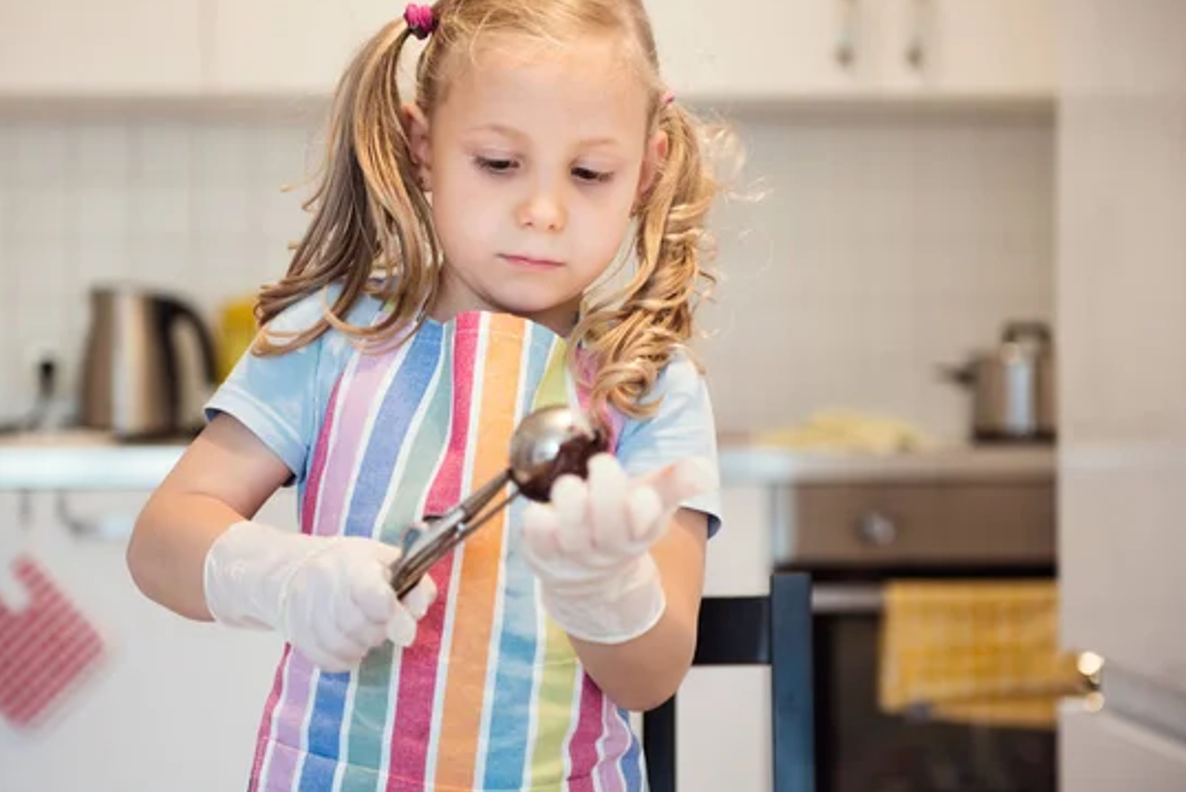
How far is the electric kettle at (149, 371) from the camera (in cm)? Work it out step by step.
Edge pixels: (143, 287), (143, 438)
True size ~ 23.0 cm
Apparent size = 438 - 287 = 151 px
Focal length ~ 1630 px
Distance = focal length * true size / apparent size = 1630 * 23.0 / 151 = 248.3 cm
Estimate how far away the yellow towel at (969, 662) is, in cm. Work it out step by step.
Edge pixels: (879, 679), (1083, 679)
True size ~ 27.5 cm
Apparent size = 1083 - 879 = 204 px
Distance = focal length * true size / apparent size = 1630 * 27.5 / 204 = 219.7 cm
